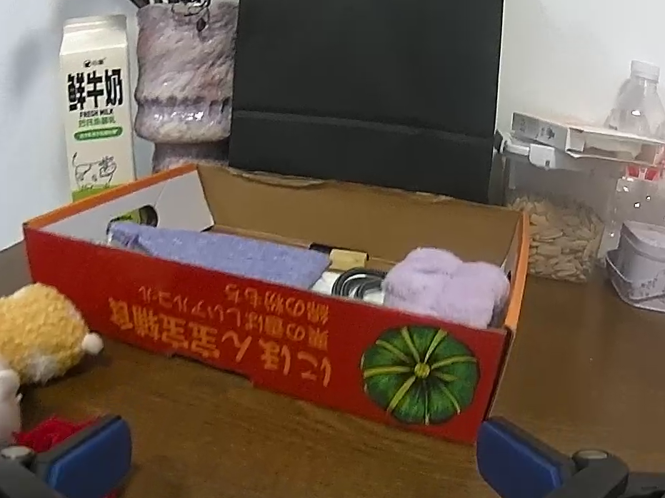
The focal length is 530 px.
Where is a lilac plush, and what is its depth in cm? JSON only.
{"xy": [437, 285], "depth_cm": 25.4}
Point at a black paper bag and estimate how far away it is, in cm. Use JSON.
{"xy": [369, 27], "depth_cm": 42.8}
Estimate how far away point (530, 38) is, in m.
0.48
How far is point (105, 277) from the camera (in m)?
0.32
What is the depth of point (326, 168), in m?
0.49
